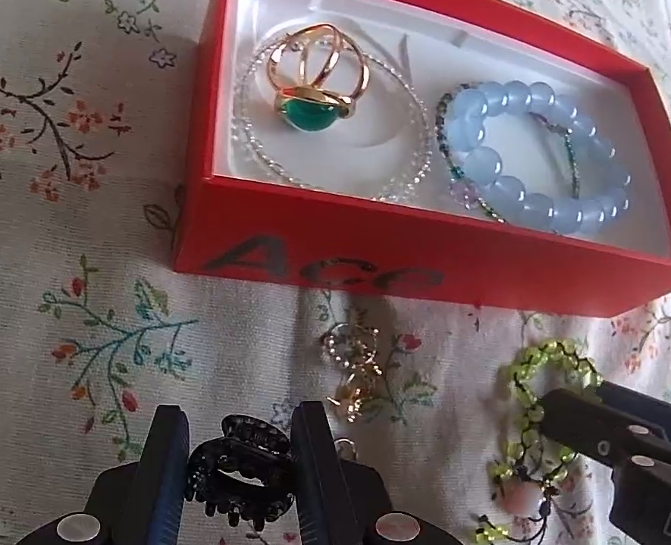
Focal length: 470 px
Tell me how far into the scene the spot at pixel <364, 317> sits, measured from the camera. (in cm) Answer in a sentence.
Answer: From the viewpoint of this photo, the spot at pixel <364, 317> is 18.3 cm away.
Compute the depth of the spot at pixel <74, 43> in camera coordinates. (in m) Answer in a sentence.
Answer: Measured from the camera, the spot at pixel <74, 43> is 0.164 m away.
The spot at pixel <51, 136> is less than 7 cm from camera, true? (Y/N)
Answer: N
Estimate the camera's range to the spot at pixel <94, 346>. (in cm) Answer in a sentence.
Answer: The depth of the spot at pixel <94, 346> is 14.3 cm.
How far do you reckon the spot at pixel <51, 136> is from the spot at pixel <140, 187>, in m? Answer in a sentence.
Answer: From the spot at pixel <51, 136> to the spot at pixel <140, 187> it is 0.033 m.
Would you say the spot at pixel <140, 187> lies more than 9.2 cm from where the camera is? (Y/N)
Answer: Y
